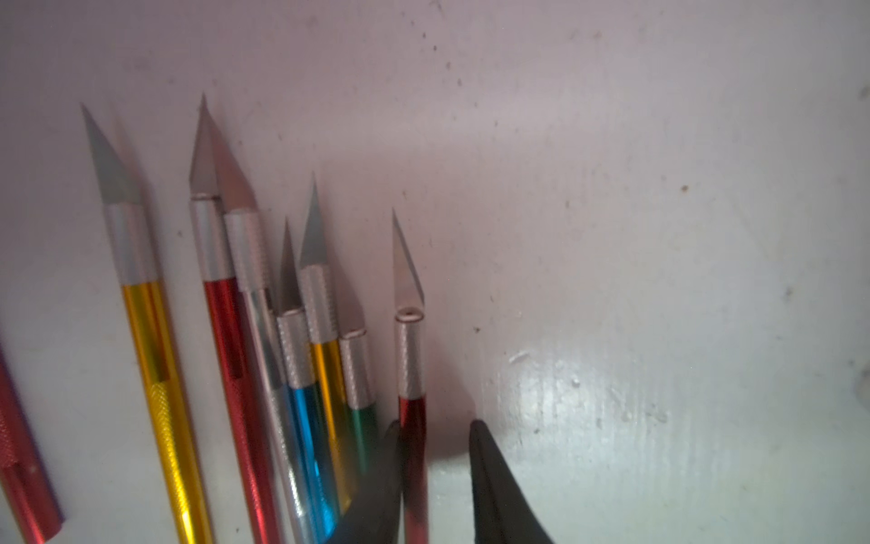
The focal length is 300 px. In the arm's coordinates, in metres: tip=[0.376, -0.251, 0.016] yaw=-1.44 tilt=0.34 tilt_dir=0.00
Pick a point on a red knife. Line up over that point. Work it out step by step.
Red knife: pixel (411, 424)
Spot straight below the gripper: (436, 435)
Gap right in the picture ≈ -0.007 m
Gap up in the picture ≈ 0.007 m
Picture right, in the arm's axes = (cos(yaw), sin(yaw)) = (cos(-1.44), sin(-1.44)) = (0.130, -0.991)
Picture up, in the arm's axes = (-sin(yaw), cos(yaw)) = (0.991, 0.130)
Move = gap right × picture right + gap up × picture up = -0.007 × (0.130, -0.991) + 0.007 × (0.991, 0.130) = (0.006, 0.008) m
Goal = tip + move = (0.376, -0.251) + (0.006, 0.008) = (0.382, -0.243) m
Distance to move = √(0.006² + 0.008²) = 0.010 m
Lined up before the move (within 0.02 m)? 0.010 < 0.02, so yes
